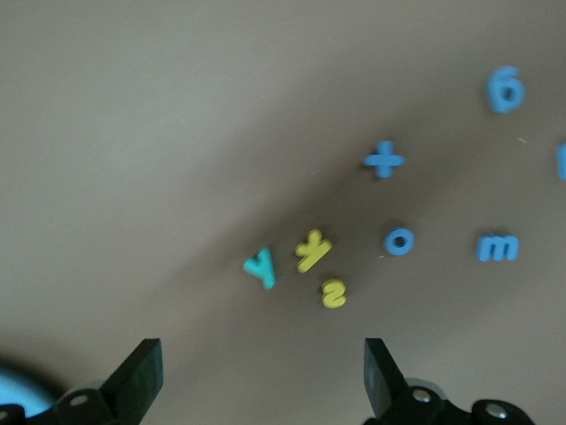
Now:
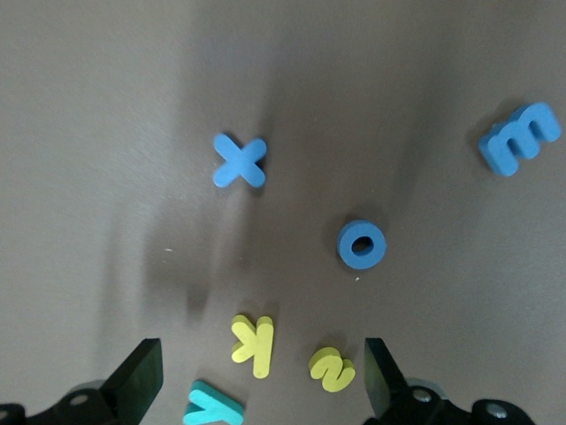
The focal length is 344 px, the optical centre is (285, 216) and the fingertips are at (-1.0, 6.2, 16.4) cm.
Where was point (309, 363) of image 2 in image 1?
[324, 283]
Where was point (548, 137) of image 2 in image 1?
[508, 256]
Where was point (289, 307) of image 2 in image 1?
[341, 245]
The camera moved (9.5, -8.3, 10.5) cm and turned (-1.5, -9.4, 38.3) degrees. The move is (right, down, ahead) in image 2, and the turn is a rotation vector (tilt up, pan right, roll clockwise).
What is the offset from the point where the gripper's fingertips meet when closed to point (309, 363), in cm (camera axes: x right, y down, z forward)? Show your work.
Match in image 1: (324, 283)
Lens distortion: small
With the camera's turn undone = (324, 283) rotated by (1.5, 9.4, -38.3) degrees = (410, 218)
Disparity in y = 218 - 363 = -145 px
Pixels from centre = 218 - 216 = 2 px
Depth = (focal length * move down - pixels from centre * move ahead) / disparity = (344 * (-8.3) - 2 * 10.5) / (-145) = (-2855.2 - 21) / (-145) = -2876.2 / (-145) = 19.8 cm
Right of the camera = (x - centre x) * depth / focal length = (309 - 285) * 19.8 / 344 = 1.4 cm
Down from the camera = (y - centre y) * depth / focal length = (363 - 216) * 19.8 / 344 = 8.5 cm
Offset = (right, down, depth) - fingertips = (1.4, 8.5, 19.8) - (-1.0, 6.2, 16.4) = (2.4, 2.3, 3.4) cm
Between the fingers? no
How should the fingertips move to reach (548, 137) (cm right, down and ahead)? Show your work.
Match in image 1: (508, 256)
Lens distortion: small
With the camera's turn undone = (508, 256) rotated by (1.5, 9.4, -38.3) degrees = (565, 66)
Disparity in y = 66 - 137 = -71 px
Pixels from centre = 66 - 216 = -150 px
Depth = (focal length * move down - pixels from centre * move ahead) / disparity = (344 * (-8.3) - (-150) * 10.5) / (-71) = (-2855.2 - (-1575)) / (-71) = -1280.2 / (-71) = 18.0 cm
Right of the camera: about 13.9 cm
Down from the camera: about -4.2 cm
Offset = (right, down, depth) - fingertips = (13.9, -4.2, 18.0) - (-1.0, 6.2, 16.4) = (14.9, -10.4, 1.6) cm
Between the fingers? no
